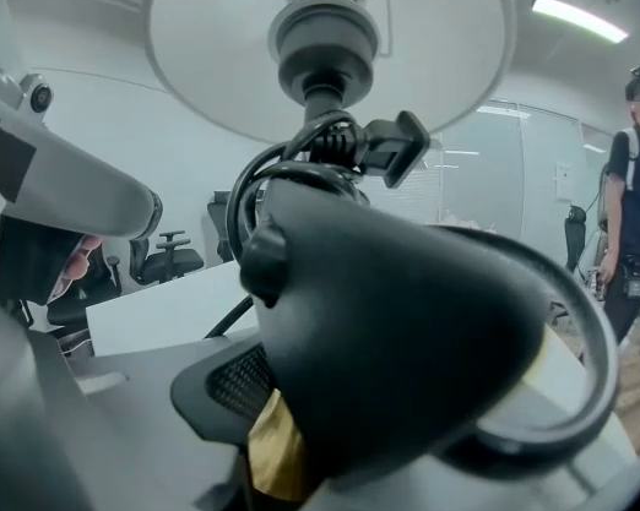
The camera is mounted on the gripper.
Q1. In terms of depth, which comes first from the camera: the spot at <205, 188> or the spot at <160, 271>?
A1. the spot at <160, 271>

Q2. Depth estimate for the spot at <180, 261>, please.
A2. 3.7 ft

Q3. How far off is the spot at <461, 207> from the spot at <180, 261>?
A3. 9.3 ft

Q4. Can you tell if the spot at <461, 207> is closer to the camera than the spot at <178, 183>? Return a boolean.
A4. false

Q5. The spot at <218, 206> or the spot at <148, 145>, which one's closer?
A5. the spot at <148, 145>

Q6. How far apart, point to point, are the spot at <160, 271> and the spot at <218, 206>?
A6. 3.3 ft

